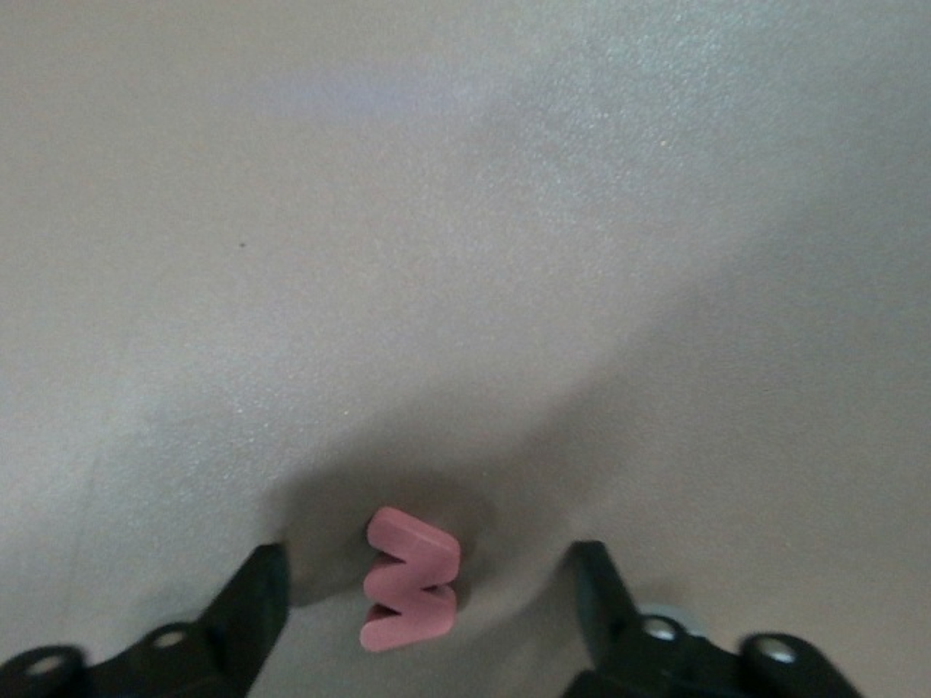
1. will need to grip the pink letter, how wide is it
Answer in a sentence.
Width-wise, the pink letter comes in at 2.4 centimeters.
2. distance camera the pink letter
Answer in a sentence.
The pink letter lies at roughly 14.4 centimeters from the camera.
